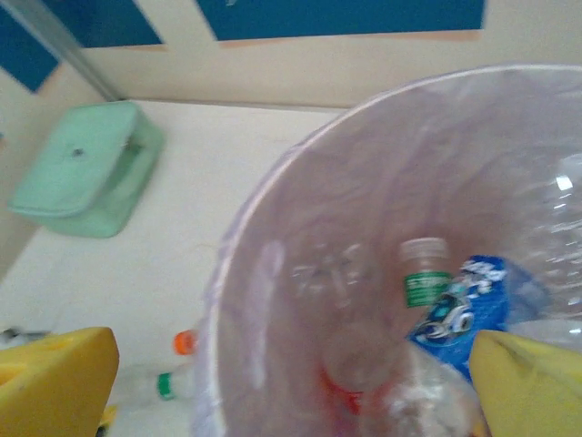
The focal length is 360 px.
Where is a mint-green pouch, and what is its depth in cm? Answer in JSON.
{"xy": [82, 188], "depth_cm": 60.7}
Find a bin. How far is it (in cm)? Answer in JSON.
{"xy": [431, 158], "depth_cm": 25.6}
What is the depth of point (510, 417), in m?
0.08
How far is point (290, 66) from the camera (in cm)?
60.8
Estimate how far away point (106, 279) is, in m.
0.61
